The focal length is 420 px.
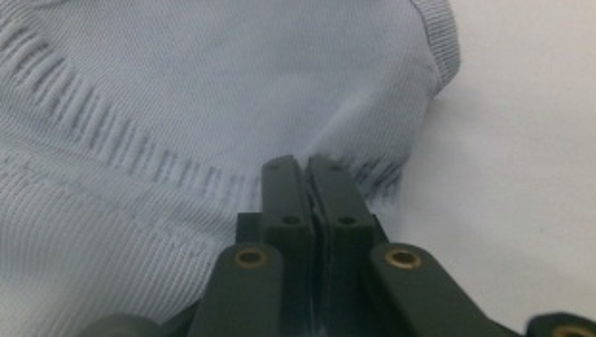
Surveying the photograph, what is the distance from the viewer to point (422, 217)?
4.76 inches

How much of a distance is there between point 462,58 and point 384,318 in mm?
118

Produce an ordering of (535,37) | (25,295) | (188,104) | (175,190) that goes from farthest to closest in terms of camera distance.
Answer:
(535,37) → (188,104) → (175,190) → (25,295)

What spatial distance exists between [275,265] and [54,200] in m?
0.067

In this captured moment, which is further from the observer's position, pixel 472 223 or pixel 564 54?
pixel 564 54

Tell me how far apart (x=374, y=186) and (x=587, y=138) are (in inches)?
3.19

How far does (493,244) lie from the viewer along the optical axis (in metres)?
0.120

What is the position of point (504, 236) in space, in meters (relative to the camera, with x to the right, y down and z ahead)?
(0.058, 0.019, 0.121)

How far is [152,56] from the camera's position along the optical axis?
0.488 ft

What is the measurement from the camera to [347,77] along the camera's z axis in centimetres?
11.6

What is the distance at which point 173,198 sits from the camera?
11.1cm

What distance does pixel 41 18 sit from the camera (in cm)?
14.8

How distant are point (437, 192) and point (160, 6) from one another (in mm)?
123

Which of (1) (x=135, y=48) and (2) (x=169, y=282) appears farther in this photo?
(1) (x=135, y=48)

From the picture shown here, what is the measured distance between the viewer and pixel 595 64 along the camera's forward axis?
153 millimetres

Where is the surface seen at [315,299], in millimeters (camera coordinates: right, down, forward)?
(3, 25, 81)

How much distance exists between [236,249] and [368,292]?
2.3 centimetres

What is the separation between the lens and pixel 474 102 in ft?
0.474

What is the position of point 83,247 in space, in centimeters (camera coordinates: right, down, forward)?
(-5.0, 1.9, 9.4)

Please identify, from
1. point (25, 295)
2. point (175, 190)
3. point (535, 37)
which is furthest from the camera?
point (535, 37)

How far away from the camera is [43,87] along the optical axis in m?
0.130

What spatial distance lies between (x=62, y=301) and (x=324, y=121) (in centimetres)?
7.7

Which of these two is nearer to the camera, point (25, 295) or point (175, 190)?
point (25, 295)
